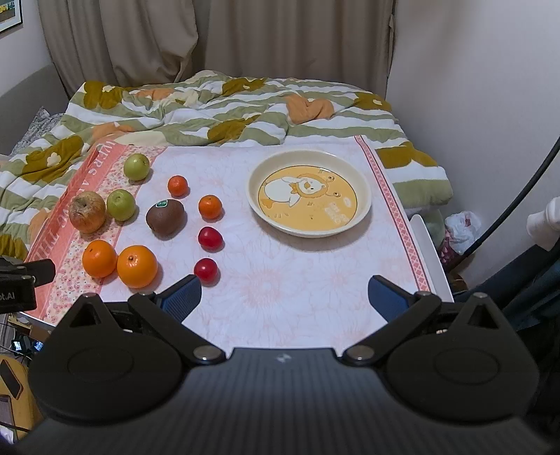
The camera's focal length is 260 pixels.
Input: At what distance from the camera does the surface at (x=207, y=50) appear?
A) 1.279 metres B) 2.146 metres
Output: A) 1.279 metres
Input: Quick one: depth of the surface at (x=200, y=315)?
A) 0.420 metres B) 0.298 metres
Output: B) 0.298 metres
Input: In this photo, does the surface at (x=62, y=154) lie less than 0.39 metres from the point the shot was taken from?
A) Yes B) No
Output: B) No
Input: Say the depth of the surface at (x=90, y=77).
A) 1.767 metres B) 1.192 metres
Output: B) 1.192 metres
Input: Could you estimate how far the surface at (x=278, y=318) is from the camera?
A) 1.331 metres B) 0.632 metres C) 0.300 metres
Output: C) 0.300 metres
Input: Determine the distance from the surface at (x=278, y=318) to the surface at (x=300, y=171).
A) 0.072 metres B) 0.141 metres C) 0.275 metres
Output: C) 0.275 metres
